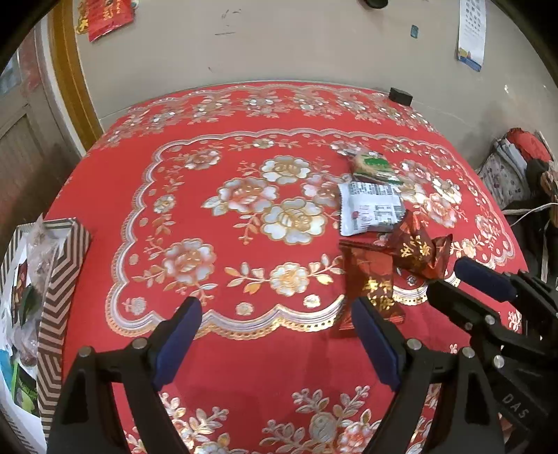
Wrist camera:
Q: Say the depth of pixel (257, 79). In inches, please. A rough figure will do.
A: Depth: 19 inches.
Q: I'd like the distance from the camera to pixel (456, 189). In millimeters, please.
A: Approximately 245 millimeters.
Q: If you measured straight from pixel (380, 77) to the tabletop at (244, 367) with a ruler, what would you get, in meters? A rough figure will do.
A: Estimated: 0.77 meters.
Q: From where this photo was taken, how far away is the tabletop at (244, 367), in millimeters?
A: Roughly 131 millimeters from the viewpoint.
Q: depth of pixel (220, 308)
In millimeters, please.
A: Approximately 155 millimeters.
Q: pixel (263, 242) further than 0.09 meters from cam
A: Yes.
